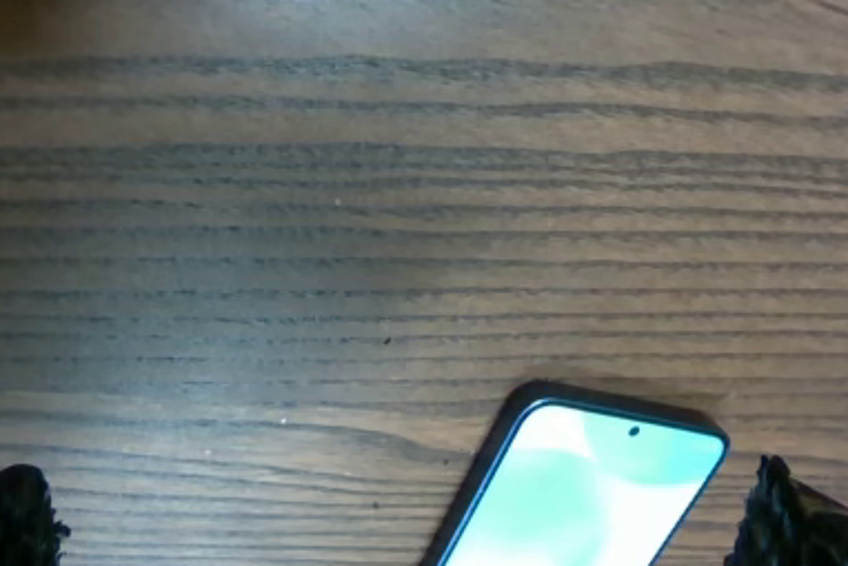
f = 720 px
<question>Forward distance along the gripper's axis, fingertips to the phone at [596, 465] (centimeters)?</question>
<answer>That'd be 8.6 cm.</answer>
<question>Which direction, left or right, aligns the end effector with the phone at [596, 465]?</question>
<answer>It's right for the phone at [596, 465].</answer>
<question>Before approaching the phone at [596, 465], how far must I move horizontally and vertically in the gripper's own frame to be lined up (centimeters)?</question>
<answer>The gripper should go 5.4 cm to the right and 7.1 cm down.</answer>
